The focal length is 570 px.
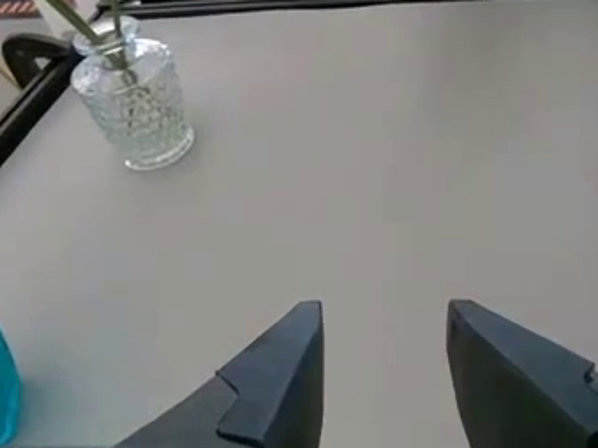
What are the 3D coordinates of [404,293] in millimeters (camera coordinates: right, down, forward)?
(60, 39, 319)

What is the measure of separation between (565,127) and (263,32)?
29.3 centimetres

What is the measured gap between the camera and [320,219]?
0.37 m

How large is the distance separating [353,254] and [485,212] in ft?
0.28

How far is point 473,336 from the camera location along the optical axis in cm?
8.7

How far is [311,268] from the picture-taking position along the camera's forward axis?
13.57 inches

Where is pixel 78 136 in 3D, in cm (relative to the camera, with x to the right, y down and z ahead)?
(-18.4, -7.3, 49.0)

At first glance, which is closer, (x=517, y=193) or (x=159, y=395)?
(x=159, y=395)

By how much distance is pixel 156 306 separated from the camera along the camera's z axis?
350 millimetres

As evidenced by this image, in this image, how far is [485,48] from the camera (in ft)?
1.50

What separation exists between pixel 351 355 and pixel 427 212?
10.8 cm

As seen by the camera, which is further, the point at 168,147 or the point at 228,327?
the point at 168,147

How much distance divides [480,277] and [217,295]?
154 mm

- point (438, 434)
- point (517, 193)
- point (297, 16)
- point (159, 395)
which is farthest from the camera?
point (297, 16)

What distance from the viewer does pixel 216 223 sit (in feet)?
1.27

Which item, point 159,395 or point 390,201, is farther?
point 390,201

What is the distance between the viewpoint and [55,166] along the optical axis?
1.539ft

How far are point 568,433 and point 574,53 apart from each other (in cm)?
44.3

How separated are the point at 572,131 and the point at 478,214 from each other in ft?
0.33

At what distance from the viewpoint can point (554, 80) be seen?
416mm

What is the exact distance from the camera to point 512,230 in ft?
1.09

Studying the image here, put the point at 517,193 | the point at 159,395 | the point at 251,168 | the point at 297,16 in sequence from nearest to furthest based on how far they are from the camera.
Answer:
1. the point at 159,395
2. the point at 517,193
3. the point at 251,168
4. the point at 297,16

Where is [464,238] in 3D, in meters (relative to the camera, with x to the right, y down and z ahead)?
(0.099, 0.009, 0.336)
